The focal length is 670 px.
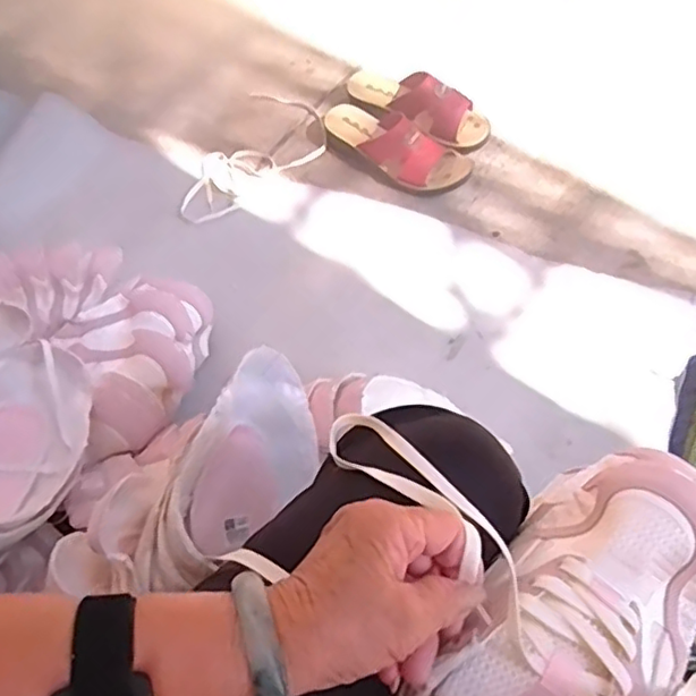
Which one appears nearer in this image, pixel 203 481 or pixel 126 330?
pixel 203 481

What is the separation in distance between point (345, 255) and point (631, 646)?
652 mm

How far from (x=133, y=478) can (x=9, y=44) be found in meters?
0.892

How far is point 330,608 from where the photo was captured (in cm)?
26.7

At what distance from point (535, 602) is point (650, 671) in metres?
0.068

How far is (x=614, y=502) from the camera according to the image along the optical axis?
1.157ft

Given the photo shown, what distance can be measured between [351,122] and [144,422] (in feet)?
1.754

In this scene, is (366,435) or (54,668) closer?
(54,668)

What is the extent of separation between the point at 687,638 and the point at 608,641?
6.8 centimetres

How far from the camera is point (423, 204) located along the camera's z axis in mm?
940

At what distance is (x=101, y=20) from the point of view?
1.117 m

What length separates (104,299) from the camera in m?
0.782

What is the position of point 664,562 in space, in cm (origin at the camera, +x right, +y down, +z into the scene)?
(16.0, 10.9, 34.0)

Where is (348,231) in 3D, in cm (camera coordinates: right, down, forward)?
(0.1, -15.8, 91.4)

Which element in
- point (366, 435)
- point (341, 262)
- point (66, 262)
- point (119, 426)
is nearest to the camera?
point (366, 435)

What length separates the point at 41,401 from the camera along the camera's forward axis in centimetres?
64.8

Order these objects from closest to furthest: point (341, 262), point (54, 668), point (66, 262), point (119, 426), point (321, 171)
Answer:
point (54, 668), point (119, 426), point (66, 262), point (341, 262), point (321, 171)

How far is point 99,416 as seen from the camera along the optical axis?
2.234ft

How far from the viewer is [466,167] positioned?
0.939 metres

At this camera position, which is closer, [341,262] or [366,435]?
[366,435]

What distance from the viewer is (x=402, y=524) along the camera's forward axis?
0.292m

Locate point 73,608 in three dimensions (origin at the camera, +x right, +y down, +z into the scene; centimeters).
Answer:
(-10.8, 10.2, 26.3)

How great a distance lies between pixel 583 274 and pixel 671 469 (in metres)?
0.561
